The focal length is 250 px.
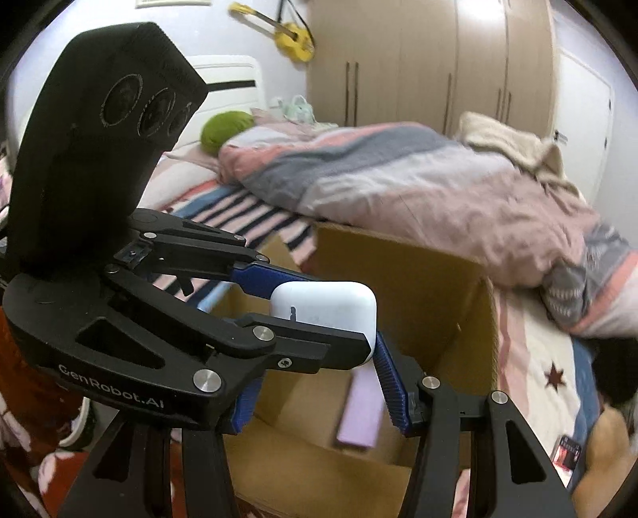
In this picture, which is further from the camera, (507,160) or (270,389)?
(507,160)

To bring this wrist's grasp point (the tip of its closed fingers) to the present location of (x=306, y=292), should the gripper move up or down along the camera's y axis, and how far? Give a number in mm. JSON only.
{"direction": "up", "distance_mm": 27}

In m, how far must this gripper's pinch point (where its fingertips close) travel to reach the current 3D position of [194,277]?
0.074

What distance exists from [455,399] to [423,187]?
46.5 cm

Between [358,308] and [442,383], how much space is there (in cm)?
4.8

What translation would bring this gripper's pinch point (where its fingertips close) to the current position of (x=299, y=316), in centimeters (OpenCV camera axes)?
(-0.9, -1.7, -2.3)

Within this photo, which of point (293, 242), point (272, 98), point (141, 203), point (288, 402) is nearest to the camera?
point (288, 402)

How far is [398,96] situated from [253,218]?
1.783 metres

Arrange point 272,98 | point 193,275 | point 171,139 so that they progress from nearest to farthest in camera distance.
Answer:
point 171,139 → point 193,275 → point 272,98

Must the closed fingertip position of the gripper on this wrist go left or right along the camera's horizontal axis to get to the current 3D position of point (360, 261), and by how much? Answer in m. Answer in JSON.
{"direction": "right", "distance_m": 0.034}

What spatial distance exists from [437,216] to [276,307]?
0.403 m

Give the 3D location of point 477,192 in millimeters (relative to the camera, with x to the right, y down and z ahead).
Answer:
(370, -184, 459)

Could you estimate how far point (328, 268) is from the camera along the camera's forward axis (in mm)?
214

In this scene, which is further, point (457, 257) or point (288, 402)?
point (288, 402)

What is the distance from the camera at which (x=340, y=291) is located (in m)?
0.108

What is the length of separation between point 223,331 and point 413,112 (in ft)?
7.007

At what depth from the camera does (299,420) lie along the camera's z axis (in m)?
0.237

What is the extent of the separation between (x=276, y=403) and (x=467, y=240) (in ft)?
1.302

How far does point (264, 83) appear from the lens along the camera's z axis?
1.390 m

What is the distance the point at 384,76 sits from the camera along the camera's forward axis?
1.465 metres

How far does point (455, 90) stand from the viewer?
49.71 inches

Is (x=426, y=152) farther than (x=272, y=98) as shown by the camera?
No

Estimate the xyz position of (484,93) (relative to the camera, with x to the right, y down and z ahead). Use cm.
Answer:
(125.2, -133.6, 114.7)

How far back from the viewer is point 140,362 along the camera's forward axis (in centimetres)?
4.9

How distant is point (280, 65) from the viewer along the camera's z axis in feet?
4.663

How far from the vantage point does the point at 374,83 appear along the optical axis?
154.2cm

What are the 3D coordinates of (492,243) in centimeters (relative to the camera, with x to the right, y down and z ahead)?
(30.4, -4.9, 34.7)
